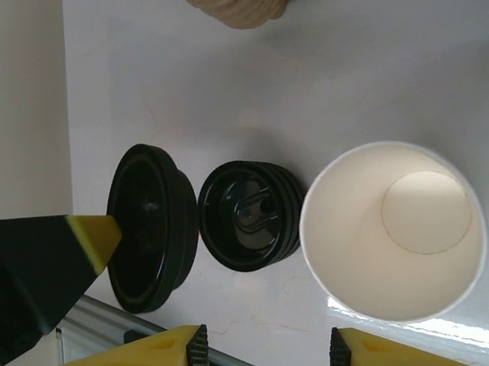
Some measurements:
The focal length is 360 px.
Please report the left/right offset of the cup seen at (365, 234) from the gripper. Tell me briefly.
About 0.068 meters right.
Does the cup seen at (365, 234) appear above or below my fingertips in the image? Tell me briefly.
The cup seen at (365, 234) appears above the fingertips in the image.
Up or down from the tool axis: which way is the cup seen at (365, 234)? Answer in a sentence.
It's down in the gripper's frame.
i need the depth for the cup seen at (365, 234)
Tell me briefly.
Depth: 0.248 meters.
